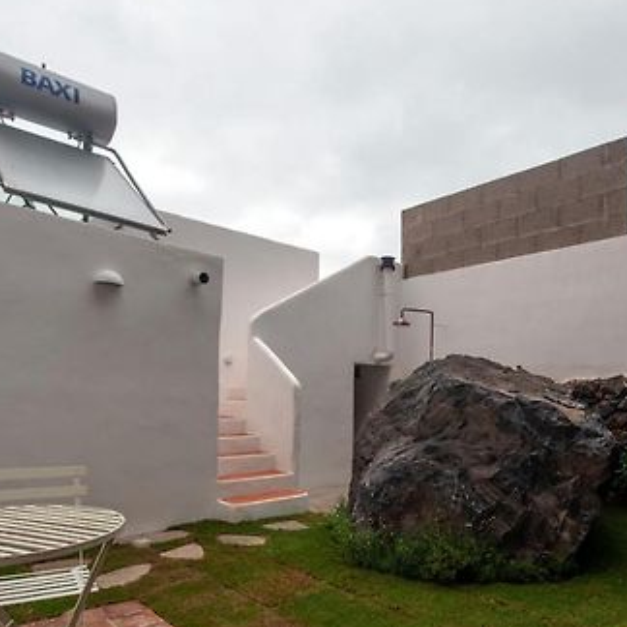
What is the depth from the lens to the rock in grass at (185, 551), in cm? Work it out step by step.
Edge pixels: (160, 554), (204, 550)
True span across the line of sight ≈ 40.0 cm
Apparent span = √((204 - 160)² + (554 - 550)²) = 44 px
Focal length ≈ 550 px
Distance from the camera = focal length × true span / apparent span = 550 × 40.0 / 44 = 500.0 cm
